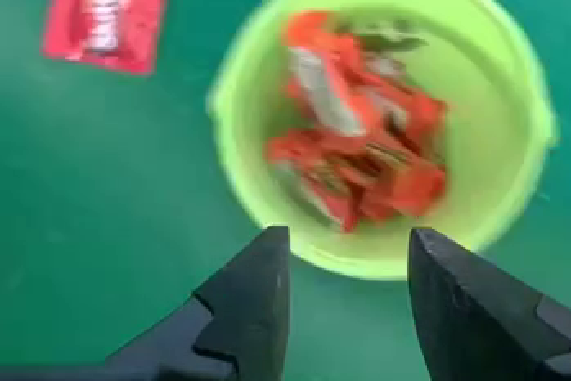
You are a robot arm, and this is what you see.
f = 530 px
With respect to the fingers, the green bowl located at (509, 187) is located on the right.
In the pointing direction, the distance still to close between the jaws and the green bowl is 12.6 centimeters.
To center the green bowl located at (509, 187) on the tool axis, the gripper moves 7.9 centimeters to the right and 3.6 centimeters down.
